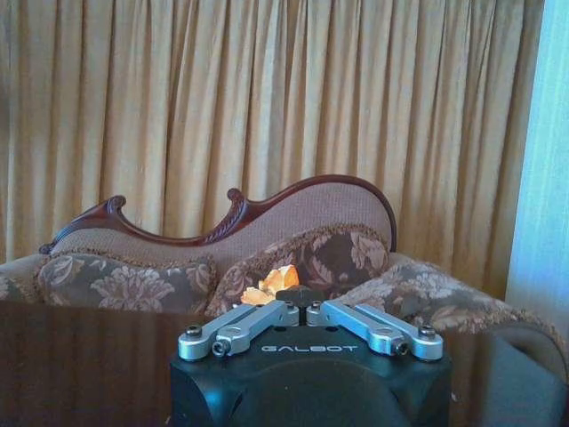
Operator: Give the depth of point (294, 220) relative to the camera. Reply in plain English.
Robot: 5.4 ft or so.
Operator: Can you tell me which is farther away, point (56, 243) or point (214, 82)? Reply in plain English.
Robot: It would be point (214, 82).
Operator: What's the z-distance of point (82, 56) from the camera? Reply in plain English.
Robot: I'd say 6.8 ft.
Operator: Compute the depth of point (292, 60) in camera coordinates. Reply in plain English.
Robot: It's 7.2 ft away.
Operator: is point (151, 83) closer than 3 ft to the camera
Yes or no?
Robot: no
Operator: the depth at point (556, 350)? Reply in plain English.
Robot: Maybe 2.9 ft.
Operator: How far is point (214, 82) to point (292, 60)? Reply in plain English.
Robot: roughly 1.7 ft
